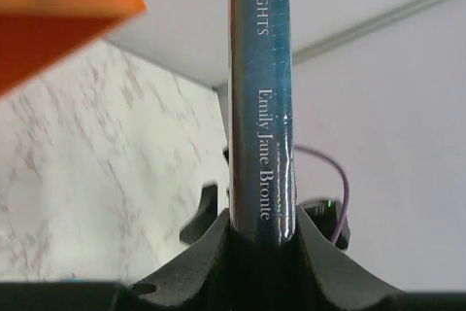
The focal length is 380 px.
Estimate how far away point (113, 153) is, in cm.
71.1
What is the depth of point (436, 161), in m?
0.893
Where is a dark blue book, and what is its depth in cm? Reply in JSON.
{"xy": [261, 57], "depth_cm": 11.5}
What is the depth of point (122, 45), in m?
0.820
